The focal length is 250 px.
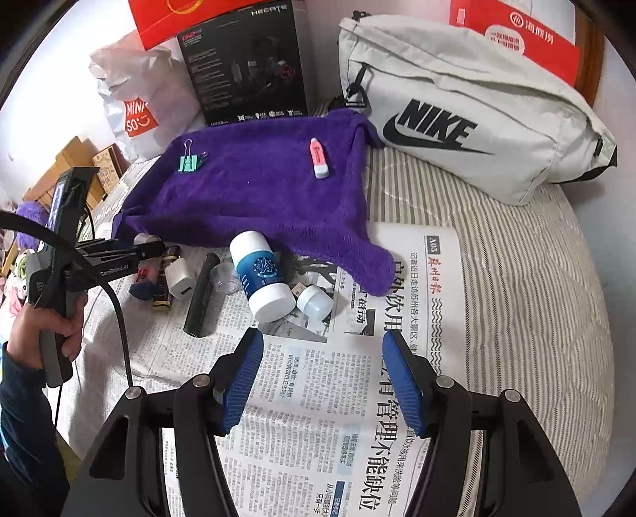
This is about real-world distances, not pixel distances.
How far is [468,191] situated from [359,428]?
28.7cm

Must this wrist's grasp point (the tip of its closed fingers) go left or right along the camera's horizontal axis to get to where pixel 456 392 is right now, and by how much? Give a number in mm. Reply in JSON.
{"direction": "right", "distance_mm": 43}

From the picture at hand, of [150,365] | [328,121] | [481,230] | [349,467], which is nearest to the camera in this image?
[349,467]

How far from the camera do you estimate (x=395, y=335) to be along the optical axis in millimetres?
103

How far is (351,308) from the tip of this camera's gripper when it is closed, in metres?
0.074

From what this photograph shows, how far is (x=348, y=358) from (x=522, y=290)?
19.0 cm

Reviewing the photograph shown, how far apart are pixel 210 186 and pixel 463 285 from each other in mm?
325

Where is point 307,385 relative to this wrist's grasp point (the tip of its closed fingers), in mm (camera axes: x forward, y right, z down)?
(40, -13, 49)

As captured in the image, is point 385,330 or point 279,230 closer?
point 385,330

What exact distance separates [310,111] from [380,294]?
360 millimetres

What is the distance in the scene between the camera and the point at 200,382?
6.6 cm

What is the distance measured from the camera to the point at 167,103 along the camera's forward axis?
298mm

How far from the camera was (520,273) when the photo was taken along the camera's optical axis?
196 millimetres

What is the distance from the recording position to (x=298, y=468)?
13.5 cm

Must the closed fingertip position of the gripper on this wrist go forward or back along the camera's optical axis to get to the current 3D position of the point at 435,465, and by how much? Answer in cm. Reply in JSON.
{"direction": "back", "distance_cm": 8.8}

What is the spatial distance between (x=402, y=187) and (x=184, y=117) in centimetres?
42.4

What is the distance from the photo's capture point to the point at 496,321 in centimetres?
17.6

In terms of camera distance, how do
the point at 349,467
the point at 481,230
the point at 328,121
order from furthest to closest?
the point at 328,121, the point at 481,230, the point at 349,467

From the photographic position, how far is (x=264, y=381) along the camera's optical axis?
0.173m

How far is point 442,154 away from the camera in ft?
0.820

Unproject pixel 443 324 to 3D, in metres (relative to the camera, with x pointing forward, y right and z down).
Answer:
(0.180, 0.098, 0.044)

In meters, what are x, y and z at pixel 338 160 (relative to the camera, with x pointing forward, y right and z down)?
(0.292, 0.020, -0.141)

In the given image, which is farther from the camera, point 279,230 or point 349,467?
point 279,230

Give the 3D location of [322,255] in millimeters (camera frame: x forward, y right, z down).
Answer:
(220, 0, -13)

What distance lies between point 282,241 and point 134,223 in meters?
0.216

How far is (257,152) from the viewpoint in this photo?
0.325 m

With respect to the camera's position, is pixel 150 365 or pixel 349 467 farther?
pixel 150 365
